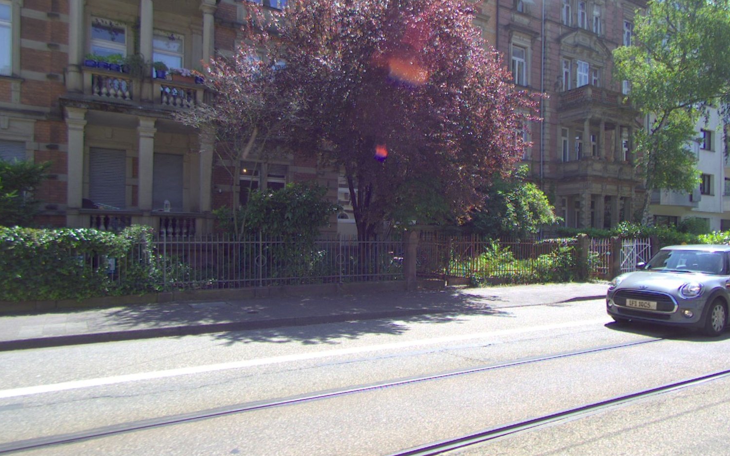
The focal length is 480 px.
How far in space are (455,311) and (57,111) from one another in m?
11.3

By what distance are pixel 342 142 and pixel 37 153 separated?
9406mm

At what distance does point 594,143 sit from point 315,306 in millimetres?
20342

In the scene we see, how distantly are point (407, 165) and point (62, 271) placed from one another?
7438 mm

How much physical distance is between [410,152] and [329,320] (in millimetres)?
3877

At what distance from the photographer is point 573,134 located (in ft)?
88.5

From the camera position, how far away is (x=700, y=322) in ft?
27.2

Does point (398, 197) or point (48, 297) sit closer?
point (48, 297)

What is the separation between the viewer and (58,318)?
329 inches

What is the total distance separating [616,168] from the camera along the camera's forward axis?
25.5 m

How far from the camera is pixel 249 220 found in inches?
428

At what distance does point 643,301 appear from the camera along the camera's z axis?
874 centimetres

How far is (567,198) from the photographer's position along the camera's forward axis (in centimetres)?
2612

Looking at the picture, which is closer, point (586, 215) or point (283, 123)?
point (283, 123)

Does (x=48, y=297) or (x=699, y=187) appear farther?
(x=699, y=187)

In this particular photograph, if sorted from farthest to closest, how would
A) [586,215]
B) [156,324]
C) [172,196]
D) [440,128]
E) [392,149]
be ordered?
1. [586,215]
2. [172,196]
3. [440,128]
4. [392,149]
5. [156,324]

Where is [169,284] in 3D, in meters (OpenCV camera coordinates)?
(-4.12, 1.15, 10.10)

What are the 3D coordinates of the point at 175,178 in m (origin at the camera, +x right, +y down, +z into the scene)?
(-6.25, -1.57, 15.82)

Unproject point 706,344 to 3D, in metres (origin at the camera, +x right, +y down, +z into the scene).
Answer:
(4.92, 1.62, 7.06)

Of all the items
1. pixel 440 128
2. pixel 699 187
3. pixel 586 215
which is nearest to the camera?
pixel 440 128

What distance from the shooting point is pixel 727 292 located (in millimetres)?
8282

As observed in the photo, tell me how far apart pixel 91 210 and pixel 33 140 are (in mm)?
3157

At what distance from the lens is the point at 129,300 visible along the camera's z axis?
955 centimetres
